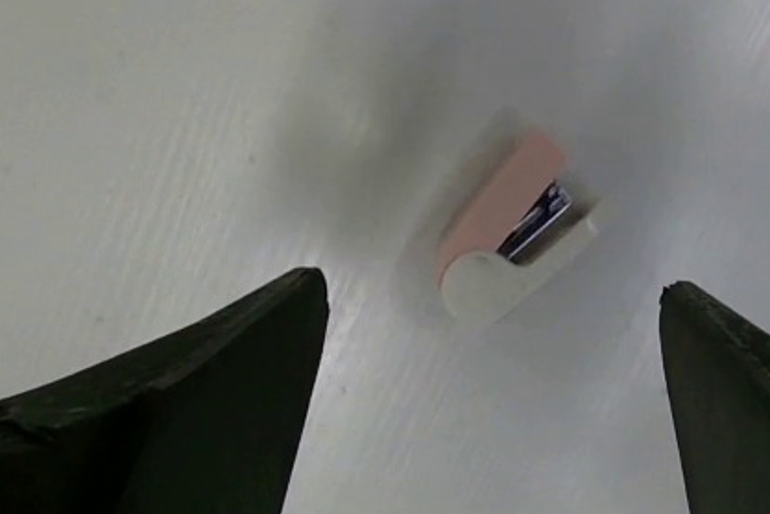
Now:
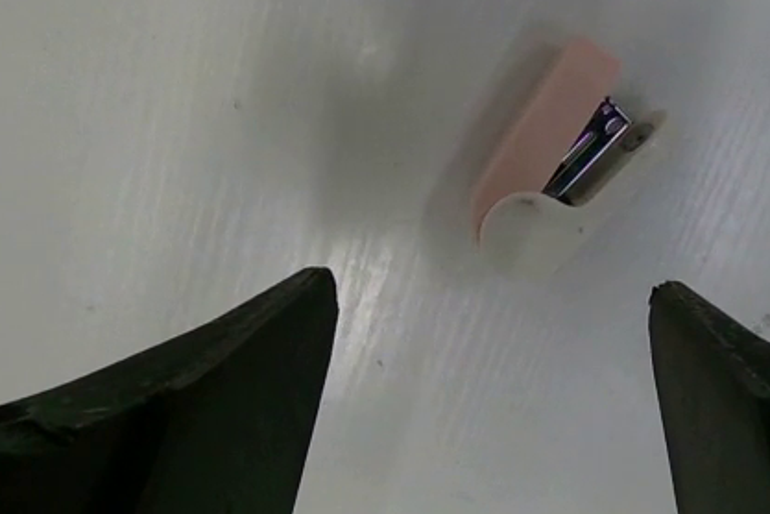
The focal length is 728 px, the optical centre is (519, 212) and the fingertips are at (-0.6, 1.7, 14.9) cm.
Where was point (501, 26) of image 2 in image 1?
[474, 116]
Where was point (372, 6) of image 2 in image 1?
[372, 88]
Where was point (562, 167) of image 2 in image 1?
[513, 234]
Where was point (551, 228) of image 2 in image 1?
[500, 283]
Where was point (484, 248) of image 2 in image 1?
[444, 295]
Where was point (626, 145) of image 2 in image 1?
[566, 221]
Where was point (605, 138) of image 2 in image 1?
[549, 214]
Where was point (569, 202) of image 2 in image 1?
[517, 263]
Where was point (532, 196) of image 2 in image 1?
[487, 255]
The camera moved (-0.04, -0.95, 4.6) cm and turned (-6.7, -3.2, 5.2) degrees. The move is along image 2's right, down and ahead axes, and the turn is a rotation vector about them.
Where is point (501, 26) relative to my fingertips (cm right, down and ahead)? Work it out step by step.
Same point in image 1: (474, 116)
Lens distortion: small
Without the rotation = (474, 116) rotated by (6.7, 3.2, -5.2) degrees = (502, 31)
Disparity in y = 31 - 26 = 5 px, too small to triangulate
Depth: about 20.9 cm
Right of the camera = (x - centre x) * depth / focal length = (501 - 519) * 20.9 / 728 = -0.5 cm
Down from the camera = (y - centre y) * depth / focal length = (26 - 212) * 20.9 / 728 = -5.3 cm
Offset = (right, down, depth) - fingertips = (-0.5, -5.3, 20.9) - (-0.6, 1.7, 14.9) = (0.1, -7.0, 6.0) cm
Between the fingers? no
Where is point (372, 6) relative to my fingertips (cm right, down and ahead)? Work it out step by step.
Same point in image 1: (372, 88)
Lens distortion: small, but the shift is too small to rely on once the turn is undone
Depth: about 20.5 cm
Right of the camera = (x - centre x) * depth / focal length = (372 - 519) * 20.5 / 728 = -4.1 cm
Down from the camera = (y - centre y) * depth / focal length = (6 - 212) * 20.5 / 728 = -5.8 cm
Offset = (right, down, depth) - fingertips = (-4.1, -5.8, 20.5) - (-0.6, 1.7, 14.9) = (-3.5, -7.5, 5.6) cm
Between the fingers? no
